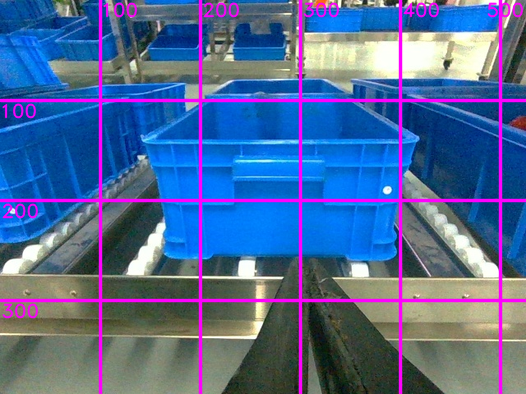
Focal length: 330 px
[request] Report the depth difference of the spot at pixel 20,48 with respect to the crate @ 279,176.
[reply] about 742 mm
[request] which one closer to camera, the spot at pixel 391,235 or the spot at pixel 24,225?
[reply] the spot at pixel 391,235
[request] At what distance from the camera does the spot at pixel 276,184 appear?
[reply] about 383 mm
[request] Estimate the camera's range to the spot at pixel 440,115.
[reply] about 602 mm
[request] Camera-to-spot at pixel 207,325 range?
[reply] about 397 mm
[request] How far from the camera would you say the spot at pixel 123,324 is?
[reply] about 408 mm
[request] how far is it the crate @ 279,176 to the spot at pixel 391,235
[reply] about 166 mm
